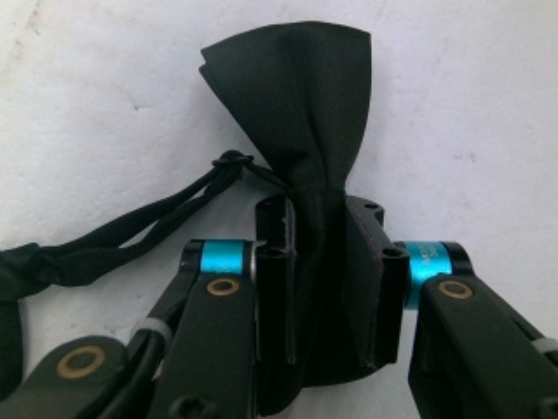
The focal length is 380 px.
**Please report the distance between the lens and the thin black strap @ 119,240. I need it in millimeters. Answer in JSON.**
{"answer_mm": 85}

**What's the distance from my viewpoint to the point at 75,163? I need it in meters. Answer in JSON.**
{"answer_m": 0.113}

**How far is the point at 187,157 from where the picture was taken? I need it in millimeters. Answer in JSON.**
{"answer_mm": 113}

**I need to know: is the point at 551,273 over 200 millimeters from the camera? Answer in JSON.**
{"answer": false}

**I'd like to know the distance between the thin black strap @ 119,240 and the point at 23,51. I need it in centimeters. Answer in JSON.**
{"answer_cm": 7.5}

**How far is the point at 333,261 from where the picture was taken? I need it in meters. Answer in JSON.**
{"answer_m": 0.085}

